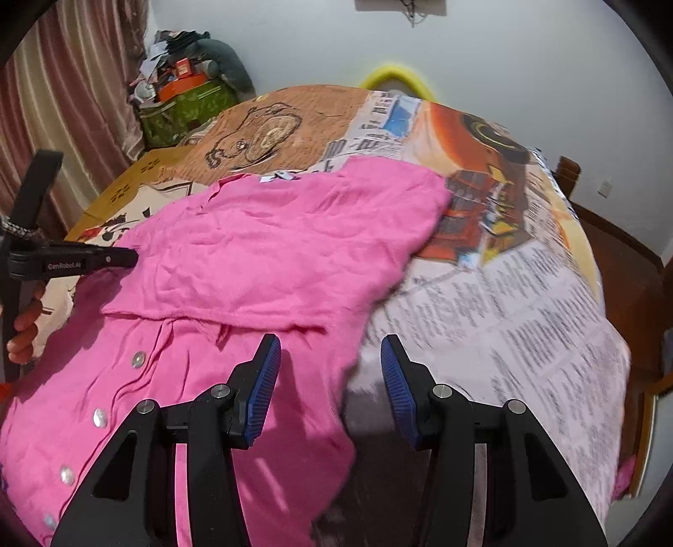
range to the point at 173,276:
169 mm
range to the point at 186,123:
1088 mm
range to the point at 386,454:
106 mm
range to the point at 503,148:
343 mm
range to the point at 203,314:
155 mm
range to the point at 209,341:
150 mm
